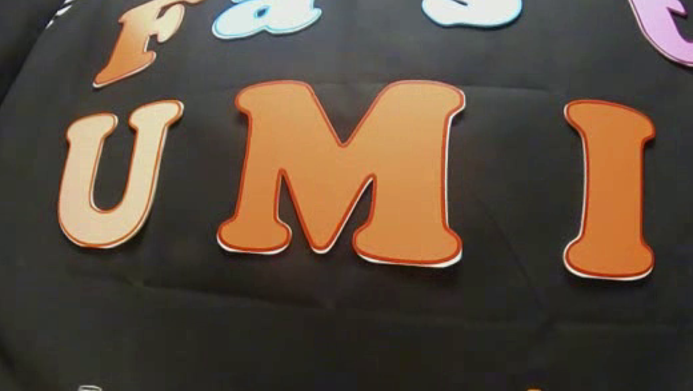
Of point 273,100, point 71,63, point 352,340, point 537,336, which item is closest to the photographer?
point 537,336

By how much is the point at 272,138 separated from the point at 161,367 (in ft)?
1.529

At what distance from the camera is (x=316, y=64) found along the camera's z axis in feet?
2.374

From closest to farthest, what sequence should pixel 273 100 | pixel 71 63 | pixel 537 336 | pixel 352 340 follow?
pixel 537 336 → pixel 352 340 → pixel 273 100 → pixel 71 63

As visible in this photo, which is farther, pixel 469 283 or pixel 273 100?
pixel 273 100

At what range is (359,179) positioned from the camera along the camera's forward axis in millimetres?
622

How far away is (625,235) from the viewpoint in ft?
1.636

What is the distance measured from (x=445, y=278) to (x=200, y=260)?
375 mm

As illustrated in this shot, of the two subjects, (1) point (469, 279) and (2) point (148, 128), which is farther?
(2) point (148, 128)

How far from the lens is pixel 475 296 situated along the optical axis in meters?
0.545

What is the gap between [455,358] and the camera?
0.533 m

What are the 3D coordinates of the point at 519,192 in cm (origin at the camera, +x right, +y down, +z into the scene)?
(23.9, -1.1, 55.9)

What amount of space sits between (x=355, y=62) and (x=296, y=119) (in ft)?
0.514

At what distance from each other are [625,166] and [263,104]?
0.583 meters

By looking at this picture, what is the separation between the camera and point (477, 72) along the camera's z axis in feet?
2.091

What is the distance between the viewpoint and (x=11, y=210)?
2.543 feet

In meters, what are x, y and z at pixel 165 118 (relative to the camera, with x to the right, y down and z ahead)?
(-0.336, -0.178, 0.751)

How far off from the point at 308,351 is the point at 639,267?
0.499 metres

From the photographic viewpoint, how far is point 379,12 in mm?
750

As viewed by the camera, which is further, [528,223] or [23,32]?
[23,32]

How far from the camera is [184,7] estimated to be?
91.0 centimetres

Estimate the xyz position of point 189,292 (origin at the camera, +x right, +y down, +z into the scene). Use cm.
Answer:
(-25.0, 17.0, 62.9)

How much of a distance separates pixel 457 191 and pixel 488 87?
0.201m
